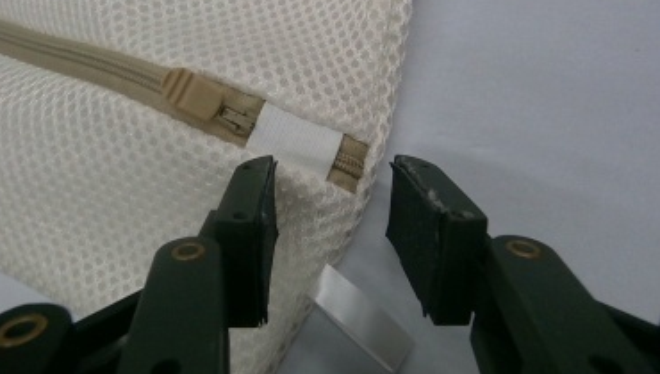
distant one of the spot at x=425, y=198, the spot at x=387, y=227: The spot at x=387, y=227
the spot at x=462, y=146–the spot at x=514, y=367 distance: 2.9 inches
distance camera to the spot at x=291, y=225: 4.3 inches
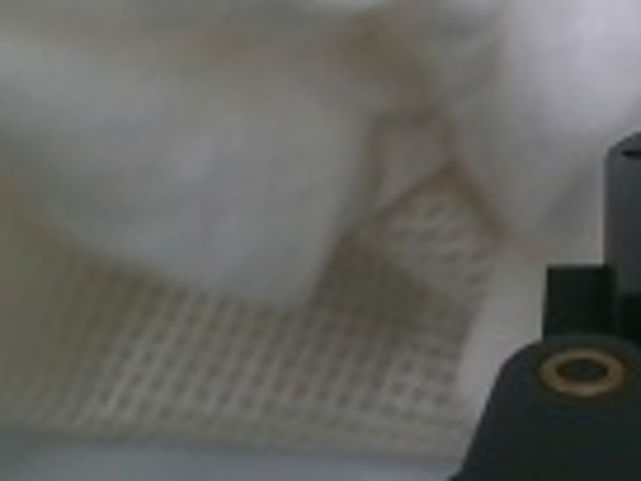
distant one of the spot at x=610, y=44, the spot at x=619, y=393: The spot at x=610, y=44
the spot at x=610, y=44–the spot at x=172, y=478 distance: 4.4 inches
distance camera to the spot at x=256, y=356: 7.6 inches
